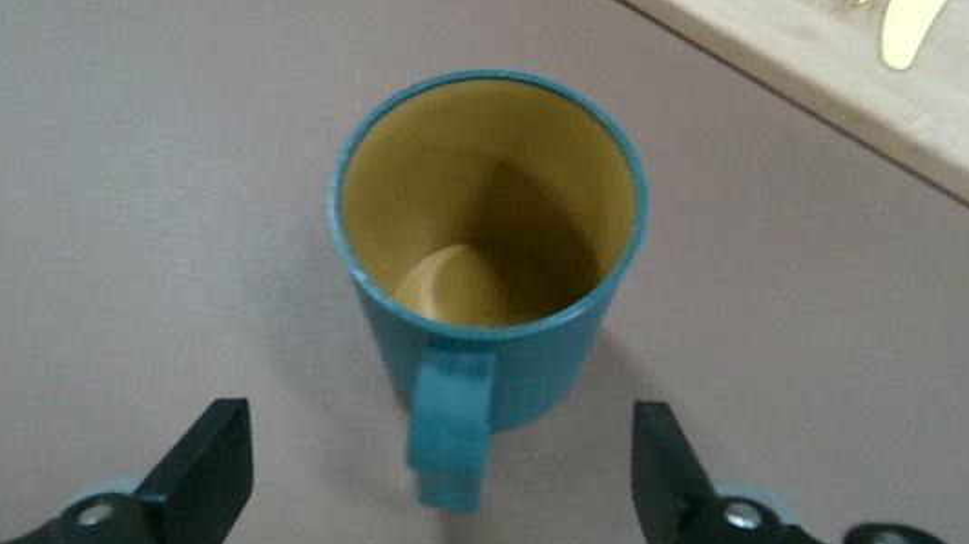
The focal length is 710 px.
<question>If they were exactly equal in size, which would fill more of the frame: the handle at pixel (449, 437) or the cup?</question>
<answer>The handle.</answer>
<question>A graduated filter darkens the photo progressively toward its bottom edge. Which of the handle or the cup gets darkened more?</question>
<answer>The handle.</answer>
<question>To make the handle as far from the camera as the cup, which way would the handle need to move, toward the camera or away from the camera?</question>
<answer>Away from the camera.</answer>
